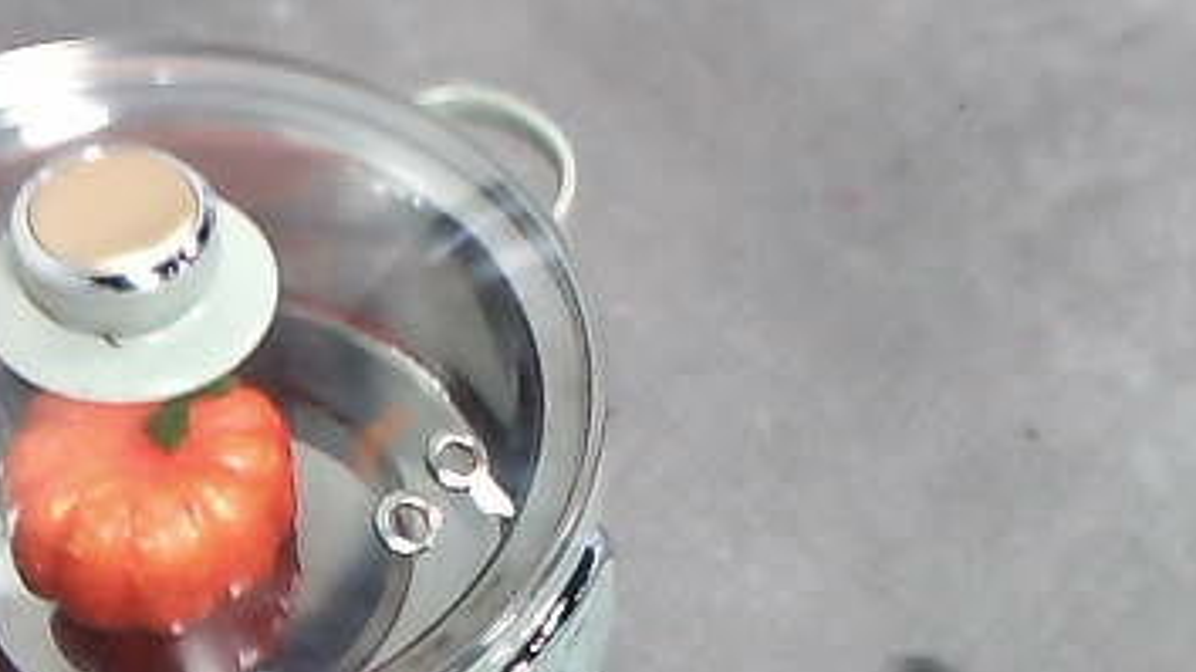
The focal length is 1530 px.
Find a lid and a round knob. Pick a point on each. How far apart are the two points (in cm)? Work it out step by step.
Lid: at (126, 386), depth ≈ 36.9 cm
Round knob: at (113, 224), depth ≈ 36.1 cm
Gap across the image ≈ 3.8 cm
Depth gap = 36.9 - 36.1 = 0.8 cm
Total distance = sqrt(gap across the image^2 + depth gap^2) = sqrt(3.8^2 + 0.8^2) = 3.9 cm
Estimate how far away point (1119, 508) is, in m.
0.577
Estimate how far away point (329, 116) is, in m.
0.470
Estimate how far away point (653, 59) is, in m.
0.704
